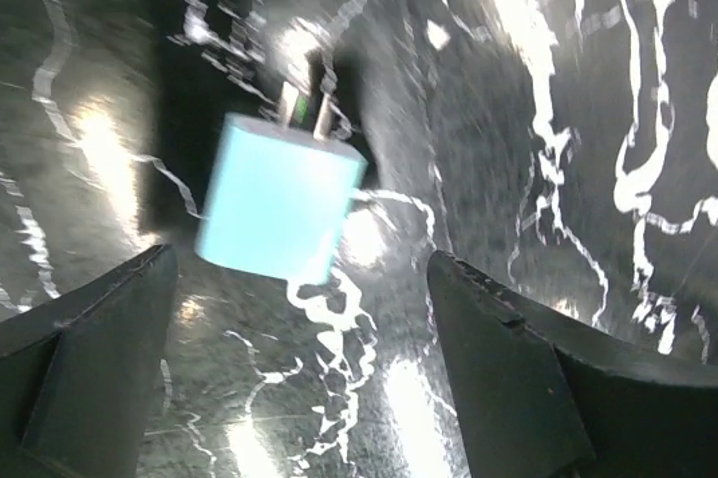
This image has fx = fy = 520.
1. How far is it from the fingertips to the teal plug located at <279, 197>? (in cm) Use a full sentence.
The teal plug located at <279, 197> sits 2.1 centimeters from the gripper's fingertips.
